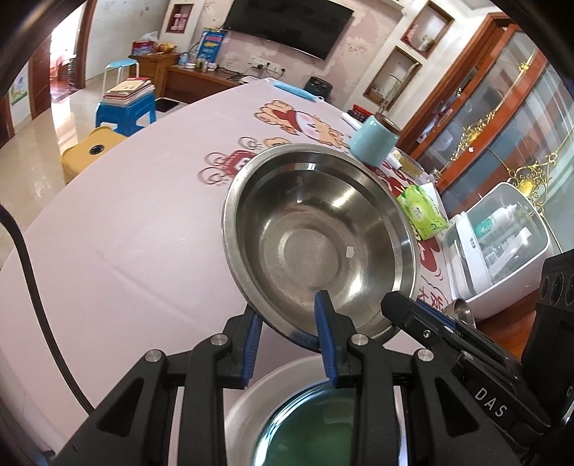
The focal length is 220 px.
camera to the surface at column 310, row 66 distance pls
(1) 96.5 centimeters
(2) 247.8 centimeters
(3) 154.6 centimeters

3

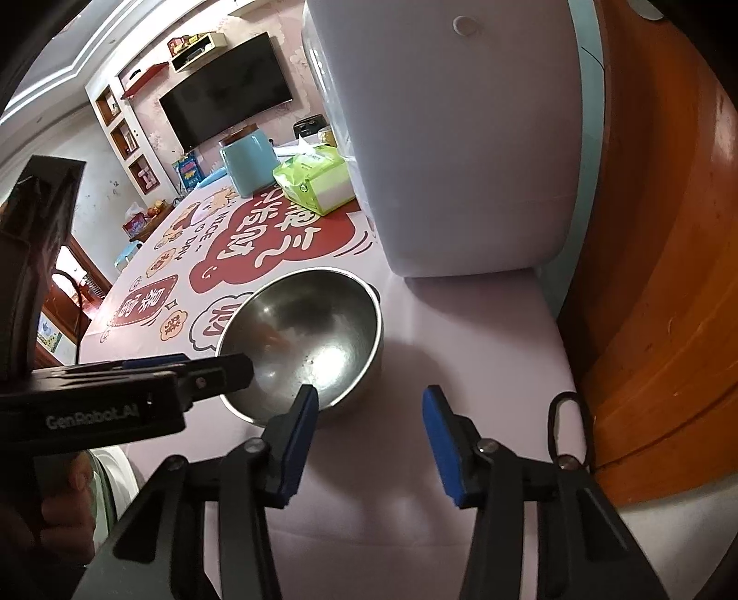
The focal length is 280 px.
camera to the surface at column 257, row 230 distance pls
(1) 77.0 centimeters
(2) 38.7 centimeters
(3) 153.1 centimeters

2

